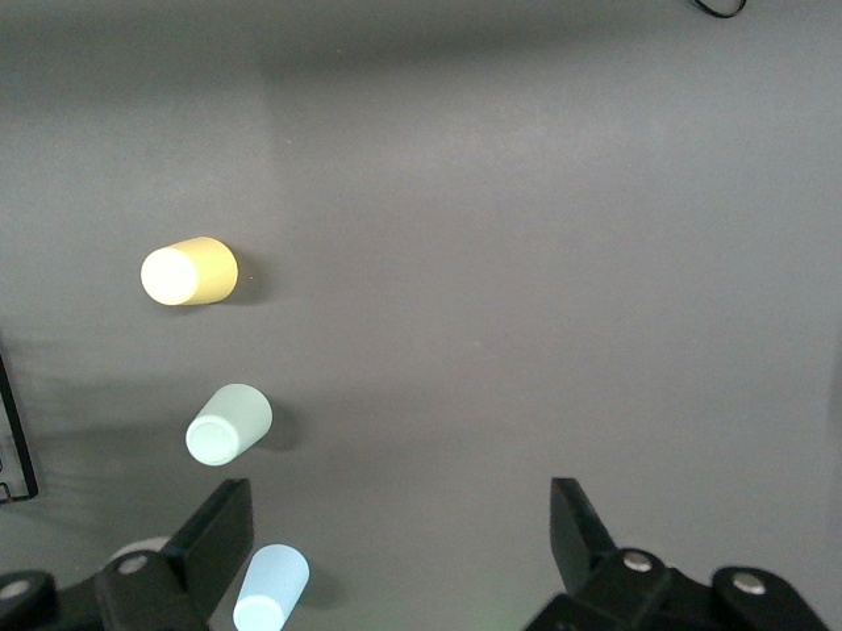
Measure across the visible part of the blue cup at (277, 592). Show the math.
Physical span: about 6.8 cm
Edge pixels: (242, 581), (297, 599)
Apparent span = sqrt((297 - 242)^2 + (599 - 581)^2) = 58 px
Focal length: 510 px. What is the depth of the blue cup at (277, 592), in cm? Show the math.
Depth = focal length * physical span / apparent span = 510 * 6.8 / 58 = 59.8 cm
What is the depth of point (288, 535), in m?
0.64
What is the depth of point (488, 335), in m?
0.60
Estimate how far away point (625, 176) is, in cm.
56.7
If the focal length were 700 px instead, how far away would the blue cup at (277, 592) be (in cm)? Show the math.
Depth = focal length * physical span / apparent span = 700 * 6.8 / 58 = 82.1 cm
